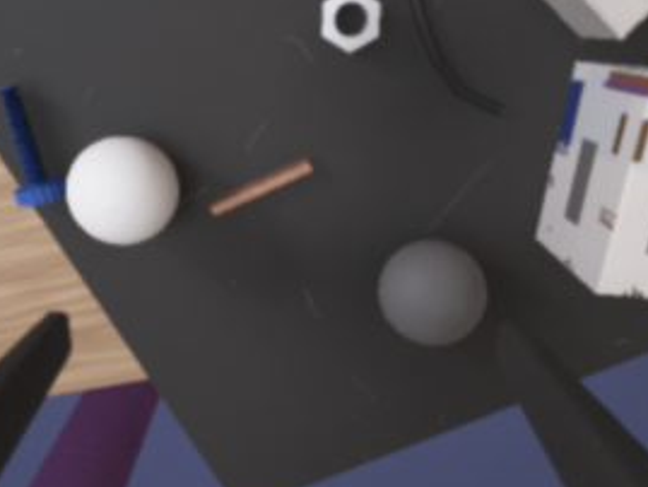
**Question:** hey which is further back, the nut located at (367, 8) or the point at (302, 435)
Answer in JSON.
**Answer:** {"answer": "point at (302, 435)"}

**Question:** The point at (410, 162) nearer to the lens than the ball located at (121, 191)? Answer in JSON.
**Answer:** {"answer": false}

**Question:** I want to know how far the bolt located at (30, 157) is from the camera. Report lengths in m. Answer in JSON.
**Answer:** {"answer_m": 0.209}

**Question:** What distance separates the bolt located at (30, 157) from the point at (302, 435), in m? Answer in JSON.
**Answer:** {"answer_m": 0.171}

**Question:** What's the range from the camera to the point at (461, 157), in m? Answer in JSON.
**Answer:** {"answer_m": 0.229}

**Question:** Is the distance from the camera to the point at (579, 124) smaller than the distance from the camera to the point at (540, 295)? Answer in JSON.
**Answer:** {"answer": true}

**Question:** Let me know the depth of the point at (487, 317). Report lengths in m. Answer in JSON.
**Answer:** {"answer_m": 0.256}

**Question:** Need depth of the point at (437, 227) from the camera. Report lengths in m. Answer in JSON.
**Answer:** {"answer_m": 0.240}

